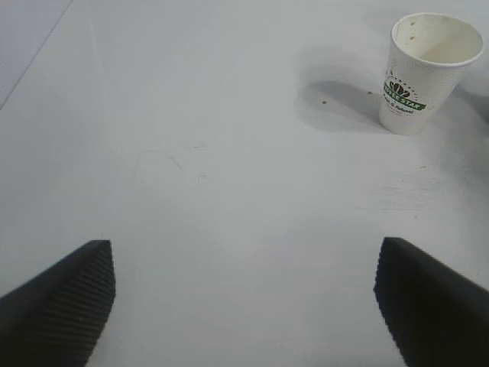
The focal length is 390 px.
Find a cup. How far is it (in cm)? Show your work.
Position in the image: (433, 46)
Edge pixels: (390, 47), (449, 93)
Size in pixels = √((449 - 390)² + (93 - 47)²) = 75 px
True size ≈ 7.6 cm
Distance from the camera = focal length × true size / size in pixels = 390 × 7.6 / 75 = 39.5 cm
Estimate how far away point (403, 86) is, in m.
0.406
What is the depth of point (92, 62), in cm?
55.3
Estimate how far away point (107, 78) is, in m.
0.533
